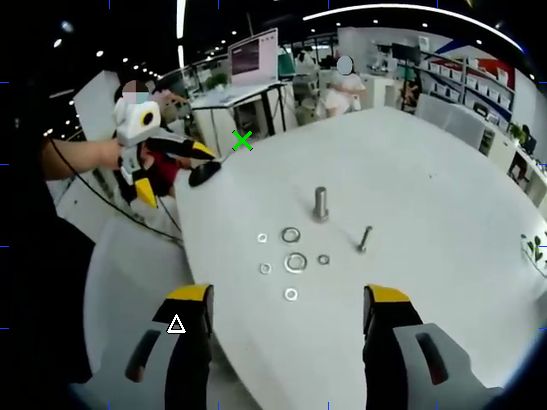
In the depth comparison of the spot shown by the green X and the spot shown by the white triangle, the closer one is the spot shown by the white triangle.
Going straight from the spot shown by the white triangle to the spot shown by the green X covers two thousand three hundred ninety-six millimetres.
